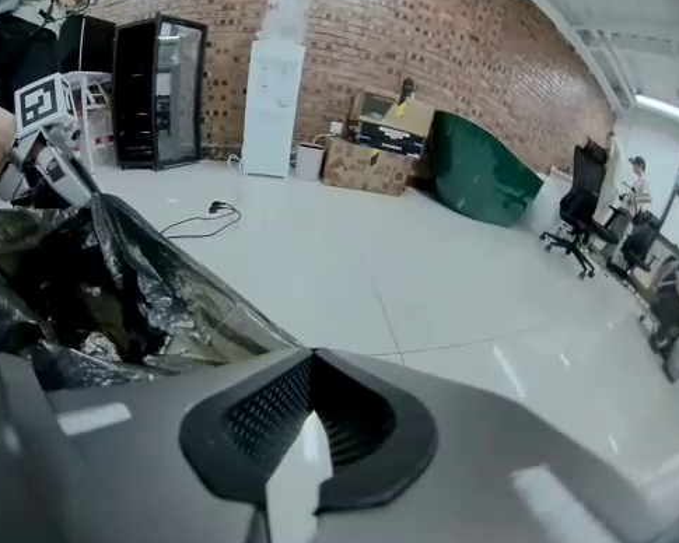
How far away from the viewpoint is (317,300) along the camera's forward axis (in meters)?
0.572

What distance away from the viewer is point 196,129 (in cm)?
115.8

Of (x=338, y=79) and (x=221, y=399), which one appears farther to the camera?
(x=338, y=79)

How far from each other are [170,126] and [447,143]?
2.017 m

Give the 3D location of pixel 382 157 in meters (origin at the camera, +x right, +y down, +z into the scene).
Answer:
(0.311, -0.770, 1.317)

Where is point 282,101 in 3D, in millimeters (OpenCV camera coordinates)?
(-317, -993, 975)

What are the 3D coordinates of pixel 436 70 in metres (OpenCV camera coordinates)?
(0.863, -1.623, 1.244)

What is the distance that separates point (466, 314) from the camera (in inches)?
26.31

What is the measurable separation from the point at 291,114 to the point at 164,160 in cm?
97.0

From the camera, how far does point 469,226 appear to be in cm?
141.9

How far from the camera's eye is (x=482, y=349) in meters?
0.561

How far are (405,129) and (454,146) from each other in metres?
0.406

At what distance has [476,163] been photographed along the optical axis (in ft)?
4.206

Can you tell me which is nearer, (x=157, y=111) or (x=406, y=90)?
(x=157, y=111)

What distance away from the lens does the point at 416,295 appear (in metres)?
0.683

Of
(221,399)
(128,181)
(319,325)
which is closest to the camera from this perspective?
(221,399)

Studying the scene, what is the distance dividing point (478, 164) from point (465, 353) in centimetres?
139.0

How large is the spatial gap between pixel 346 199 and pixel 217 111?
1251mm

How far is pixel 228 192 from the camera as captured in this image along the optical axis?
3.190 feet

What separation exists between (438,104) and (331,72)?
97.0 centimetres

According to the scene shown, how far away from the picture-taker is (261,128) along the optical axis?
105.2 centimetres

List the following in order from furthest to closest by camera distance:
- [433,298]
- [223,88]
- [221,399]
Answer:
1. [223,88]
2. [433,298]
3. [221,399]

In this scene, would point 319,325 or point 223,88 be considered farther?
point 223,88
